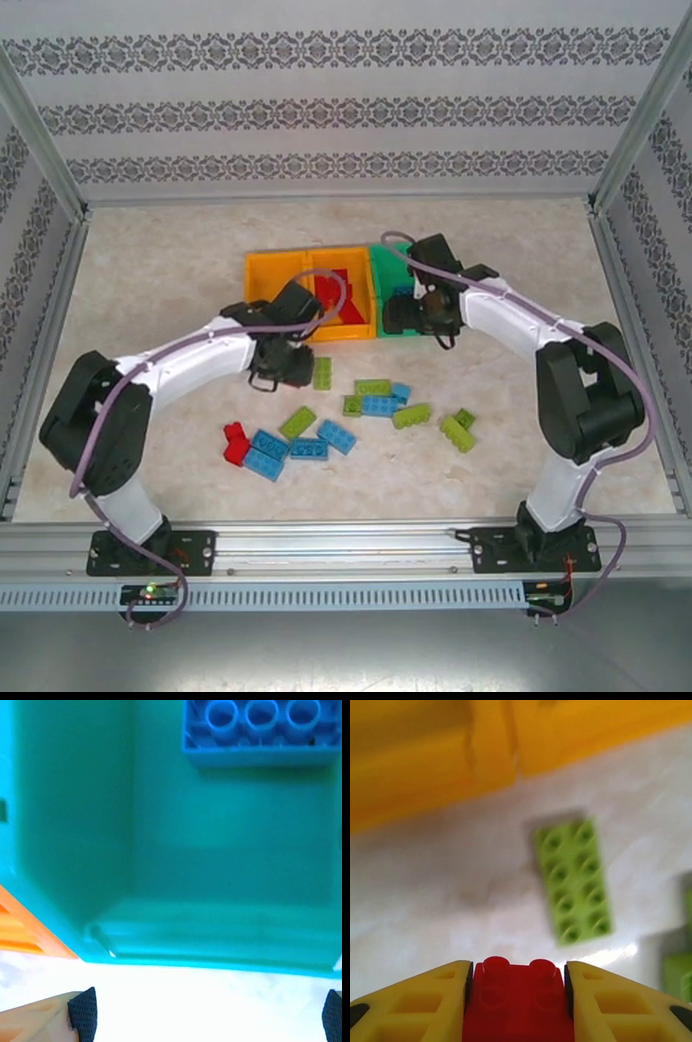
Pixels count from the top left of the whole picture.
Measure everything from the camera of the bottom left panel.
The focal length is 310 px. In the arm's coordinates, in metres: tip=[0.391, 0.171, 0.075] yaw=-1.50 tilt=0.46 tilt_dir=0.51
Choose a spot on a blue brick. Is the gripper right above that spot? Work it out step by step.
Blue brick: at (263, 723)
Going straight down, the gripper lands at: (222, 978)
Offset right in the picture ≈ 0.015 m
Offset up in the picture ≈ 0.103 m
Picture right, in the arm's axes = (cos(yaw), sin(yaw)) = (cos(-1.50), sin(-1.50)) = (0.071, -0.997)
Picture up, in the arm's axes = (-sin(yaw), cos(yaw)) = (0.997, 0.071)
Move = offset right * picture right + offset up * picture up = 0.015 * (0.071, -0.997) + 0.103 * (0.997, 0.071) = (0.104, -0.008) m
New position = tip + move = (0.391, 0.171) + (0.104, -0.008) = (0.495, 0.163) m
Distance to move = sqrt(0.104^2 + (-0.008)^2) = 0.104 m
Lined up (within 0.02 m)? 0.104 >= 0.02, so no
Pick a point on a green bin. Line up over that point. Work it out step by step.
Green bin: at (58, 817)
Going straight down, the gripper lands at: (222, 978)
Offset right in the picture ≈ -0.049 m
Offset up in the picture ≈ 0.059 m
Picture right, in the arm's axes = (cos(yaw), sin(yaw)) = (cos(-1.50), sin(-1.50)) = (0.071, -0.997)
Picture up, in the arm's axes = (-sin(yaw), cos(yaw)) = (0.997, 0.071)
Move = offset right * picture right + offset up * picture up = -0.049 * (0.071, -0.997) + 0.059 * (0.997, 0.071) = (0.055, 0.053) m
New position = tip + move = (0.391, 0.171) + (0.055, 0.053) = (0.446, 0.224) m
Distance to move = sqrt(0.055^2 + 0.053^2) = 0.076 m
Lined up already (within 0.02 m)? 0.076 >= 0.02, so no
